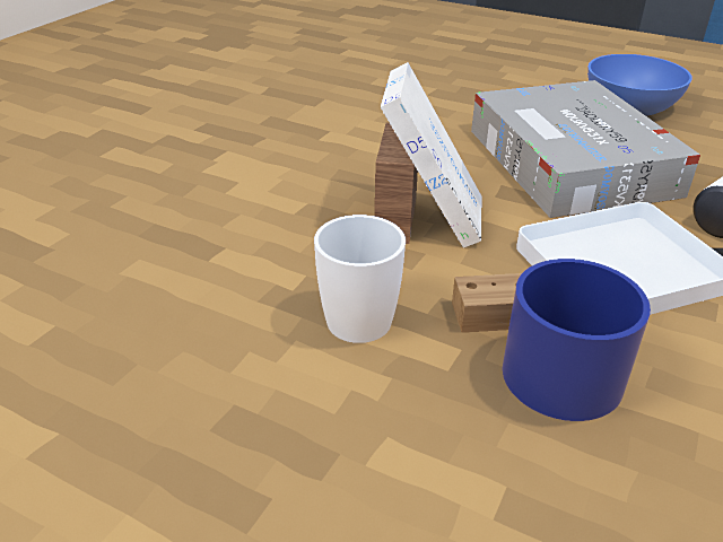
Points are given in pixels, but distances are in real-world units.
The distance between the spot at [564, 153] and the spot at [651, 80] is 33 centimetres.
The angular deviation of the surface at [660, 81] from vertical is 31°.
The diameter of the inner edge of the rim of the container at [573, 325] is 8 centimetres.
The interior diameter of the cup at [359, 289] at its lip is 6 centimetres.
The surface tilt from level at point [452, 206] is 89°.
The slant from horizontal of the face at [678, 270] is 0°.
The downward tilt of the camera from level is 36°.
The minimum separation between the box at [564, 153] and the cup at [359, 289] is 22 centimetres.
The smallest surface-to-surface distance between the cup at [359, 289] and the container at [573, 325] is 9 centimetres.
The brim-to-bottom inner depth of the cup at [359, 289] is 7 centimetres.
